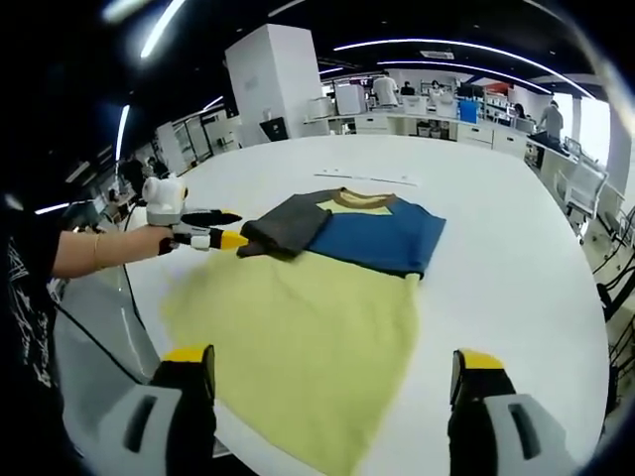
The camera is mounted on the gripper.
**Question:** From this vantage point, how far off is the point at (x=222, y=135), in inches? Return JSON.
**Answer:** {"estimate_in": 194.9}

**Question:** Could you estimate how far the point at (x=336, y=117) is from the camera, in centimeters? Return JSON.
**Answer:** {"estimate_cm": 218.6}

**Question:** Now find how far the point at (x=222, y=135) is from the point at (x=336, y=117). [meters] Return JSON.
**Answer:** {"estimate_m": 4.662}

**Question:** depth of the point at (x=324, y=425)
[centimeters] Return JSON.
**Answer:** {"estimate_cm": 13.7}

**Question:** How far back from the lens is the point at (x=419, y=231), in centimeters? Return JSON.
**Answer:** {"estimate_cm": 30.3}

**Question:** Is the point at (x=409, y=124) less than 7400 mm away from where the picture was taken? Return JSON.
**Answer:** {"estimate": true}

